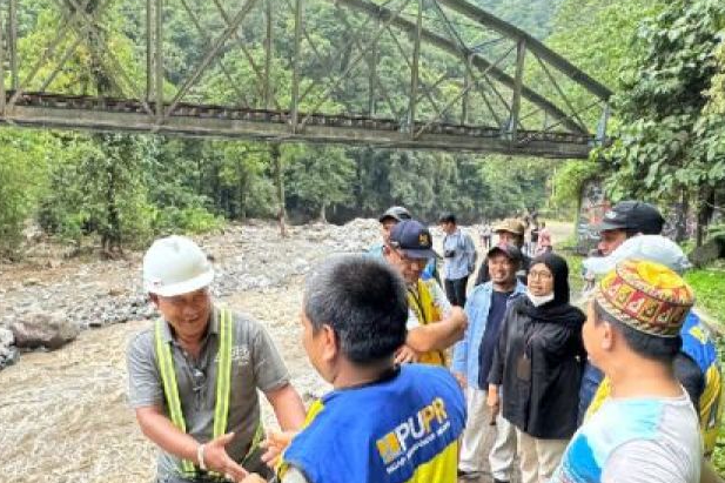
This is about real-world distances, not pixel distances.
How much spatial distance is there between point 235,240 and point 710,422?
27811mm

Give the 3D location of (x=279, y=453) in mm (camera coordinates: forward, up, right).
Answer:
(1536, -579, -235)

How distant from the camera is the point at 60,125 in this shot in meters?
9.48

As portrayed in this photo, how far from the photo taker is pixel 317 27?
179 feet

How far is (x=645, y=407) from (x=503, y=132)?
15.1m

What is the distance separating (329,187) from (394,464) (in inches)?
1759

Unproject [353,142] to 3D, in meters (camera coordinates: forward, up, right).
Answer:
(13.21, 2.14, -0.33)

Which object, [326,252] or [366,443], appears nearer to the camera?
[366,443]

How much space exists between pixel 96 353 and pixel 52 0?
6927 mm

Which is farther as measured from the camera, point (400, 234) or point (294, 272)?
point (294, 272)

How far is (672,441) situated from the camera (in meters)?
1.44

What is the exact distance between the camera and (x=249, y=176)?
38.6 m

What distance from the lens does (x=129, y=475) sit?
220 inches

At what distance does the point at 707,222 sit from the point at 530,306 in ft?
42.5

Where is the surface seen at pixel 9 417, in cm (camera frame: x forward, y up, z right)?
(696, -233, -467)

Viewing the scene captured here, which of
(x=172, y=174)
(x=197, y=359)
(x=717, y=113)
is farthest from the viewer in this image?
(x=172, y=174)

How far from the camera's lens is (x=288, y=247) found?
27.0 metres

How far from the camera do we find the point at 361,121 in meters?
13.3

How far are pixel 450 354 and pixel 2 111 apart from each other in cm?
808

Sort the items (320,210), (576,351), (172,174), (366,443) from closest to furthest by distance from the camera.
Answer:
(366,443) < (576,351) < (172,174) < (320,210)

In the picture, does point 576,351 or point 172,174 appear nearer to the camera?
point 576,351

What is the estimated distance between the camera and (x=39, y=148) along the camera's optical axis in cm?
1875

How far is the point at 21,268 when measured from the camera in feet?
55.7
